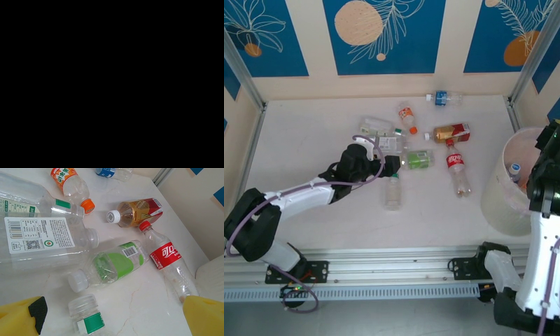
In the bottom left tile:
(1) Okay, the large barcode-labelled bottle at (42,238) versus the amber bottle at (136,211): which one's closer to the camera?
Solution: The large barcode-labelled bottle.
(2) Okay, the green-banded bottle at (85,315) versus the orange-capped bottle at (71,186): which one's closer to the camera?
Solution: The green-banded bottle.
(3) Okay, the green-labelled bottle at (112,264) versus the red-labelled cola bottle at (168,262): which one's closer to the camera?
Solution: The green-labelled bottle.
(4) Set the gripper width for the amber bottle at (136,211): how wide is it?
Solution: 0.064 m.
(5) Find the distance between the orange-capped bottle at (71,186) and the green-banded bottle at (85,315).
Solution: 0.257 m.
